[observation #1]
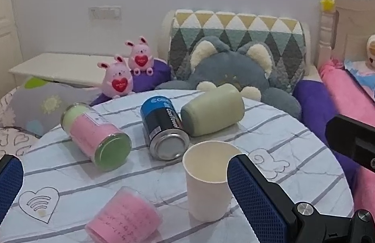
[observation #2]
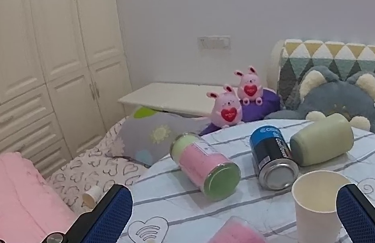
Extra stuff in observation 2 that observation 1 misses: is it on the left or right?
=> Left.
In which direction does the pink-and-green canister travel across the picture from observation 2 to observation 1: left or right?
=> Left.
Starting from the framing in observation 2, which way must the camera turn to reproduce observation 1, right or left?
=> Right.
